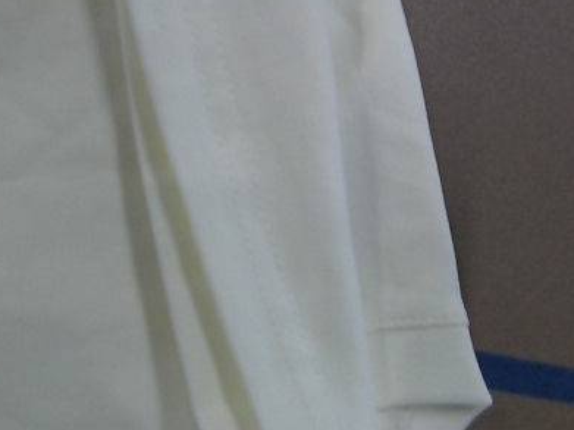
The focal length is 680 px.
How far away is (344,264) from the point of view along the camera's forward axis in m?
0.17

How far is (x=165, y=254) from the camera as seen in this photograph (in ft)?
0.54

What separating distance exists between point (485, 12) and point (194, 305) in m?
0.11

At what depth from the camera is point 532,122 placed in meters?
0.19

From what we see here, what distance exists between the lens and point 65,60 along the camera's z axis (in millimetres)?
163

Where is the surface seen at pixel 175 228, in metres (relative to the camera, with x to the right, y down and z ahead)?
(-0.026, 0.003, 0.164)

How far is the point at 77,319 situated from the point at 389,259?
7.8 centimetres

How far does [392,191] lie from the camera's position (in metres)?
0.18

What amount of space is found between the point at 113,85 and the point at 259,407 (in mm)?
84

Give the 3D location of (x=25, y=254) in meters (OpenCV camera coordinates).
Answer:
(-0.059, 0.009, 0.159)

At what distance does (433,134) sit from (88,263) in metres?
0.10

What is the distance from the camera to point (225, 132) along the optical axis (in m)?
0.17

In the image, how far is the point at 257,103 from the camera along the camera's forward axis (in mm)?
168

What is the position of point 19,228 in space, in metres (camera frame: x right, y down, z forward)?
(-0.061, 0.003, 0.160)

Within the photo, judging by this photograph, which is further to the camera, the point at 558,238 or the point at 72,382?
the point at 558,238

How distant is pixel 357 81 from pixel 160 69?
0.165ft

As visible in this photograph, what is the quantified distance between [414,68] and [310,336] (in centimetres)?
7.6

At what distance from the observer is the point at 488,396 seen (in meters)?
0.18

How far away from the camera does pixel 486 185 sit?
0.612ft

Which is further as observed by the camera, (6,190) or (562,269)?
(562,269)

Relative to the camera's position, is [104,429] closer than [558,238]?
Yes
